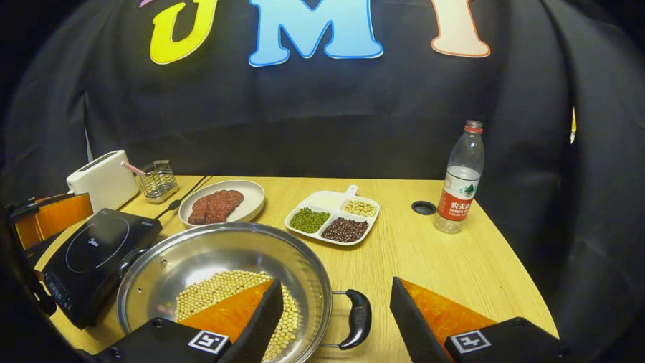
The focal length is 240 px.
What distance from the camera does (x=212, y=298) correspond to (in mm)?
259

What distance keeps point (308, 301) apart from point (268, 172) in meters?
0.511

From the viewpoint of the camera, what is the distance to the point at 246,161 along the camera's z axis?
684mm

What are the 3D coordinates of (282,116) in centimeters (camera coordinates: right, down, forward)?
(-11.3, -20.3, 61.1)

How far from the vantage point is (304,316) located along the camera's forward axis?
22.6 cm

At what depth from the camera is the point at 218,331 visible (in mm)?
75

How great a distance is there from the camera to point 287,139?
2.096 ft

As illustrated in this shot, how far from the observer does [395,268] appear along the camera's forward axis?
0.322 metres

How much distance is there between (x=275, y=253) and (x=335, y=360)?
187mm

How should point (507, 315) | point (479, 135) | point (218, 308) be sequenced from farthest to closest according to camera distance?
point (479, 135), point (507, 315), point (218, 308)

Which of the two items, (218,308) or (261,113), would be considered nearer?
(218,308)

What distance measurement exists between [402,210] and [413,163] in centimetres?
20.2

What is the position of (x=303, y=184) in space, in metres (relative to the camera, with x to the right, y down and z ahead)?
(-0.051, 0.010, 0.616)

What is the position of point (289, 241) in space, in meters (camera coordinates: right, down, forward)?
(-0.047, 0.093, 0.306)

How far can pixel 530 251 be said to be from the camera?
21.42 inches

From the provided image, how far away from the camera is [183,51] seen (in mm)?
528

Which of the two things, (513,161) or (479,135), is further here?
(513,161)

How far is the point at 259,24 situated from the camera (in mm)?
483

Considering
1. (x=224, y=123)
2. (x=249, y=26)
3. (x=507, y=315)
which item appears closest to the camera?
(x=507, y=315)

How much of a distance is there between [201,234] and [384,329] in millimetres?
305

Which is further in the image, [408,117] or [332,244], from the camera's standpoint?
[408,117]

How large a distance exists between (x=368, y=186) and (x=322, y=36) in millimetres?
473

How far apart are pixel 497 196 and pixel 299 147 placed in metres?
0.635
